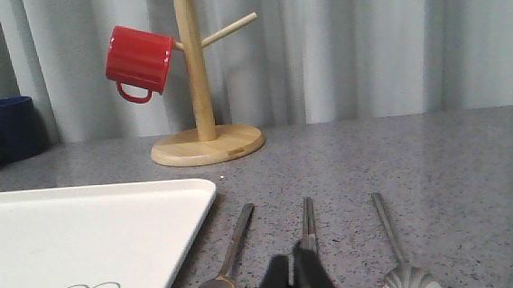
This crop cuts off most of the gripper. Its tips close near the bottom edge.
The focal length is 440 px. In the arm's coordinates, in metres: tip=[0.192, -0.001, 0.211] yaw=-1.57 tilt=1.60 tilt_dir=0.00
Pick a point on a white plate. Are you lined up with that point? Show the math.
White plate: at (93, 255)
Where the gripper would land if it went straight down: below the image
Gap right in the image ≈ -0.169 m
Gap up in the image ≈ 0.211 m
Image right, in the arm's axes = (cos(yaw), sin(yaw)) = (cos(-1.57), sin(-1.57)) = (0.001, -1.000)
Image up, in the arm's axes = (-sin(yaw), cos(yaw)) = (1.000, 0.001)
Move = gap right × image right + gap up × image up = -0.169 × (0.001, -1.000) + 0.211 × (1.000, 0.001) = (0.211, 0.169) m
New position = tip + move = (0.192, -0.001) + (0.211, 0.169) = (0.403, 0.168) m
Length of the move = √(0.211² + 0.169²) = 0.270 m
Lined up (within 0.02 m)? 0.270 ≥ 0.02, so no
